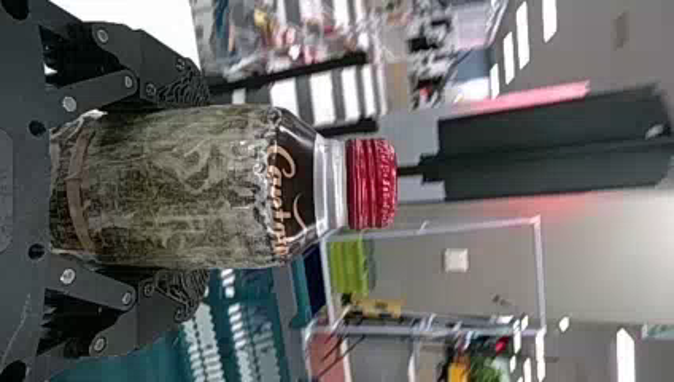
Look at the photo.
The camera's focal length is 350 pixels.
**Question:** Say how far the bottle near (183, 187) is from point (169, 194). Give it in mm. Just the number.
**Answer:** 7

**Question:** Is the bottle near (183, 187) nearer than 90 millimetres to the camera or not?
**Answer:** no

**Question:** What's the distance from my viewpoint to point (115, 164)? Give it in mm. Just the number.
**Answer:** 136

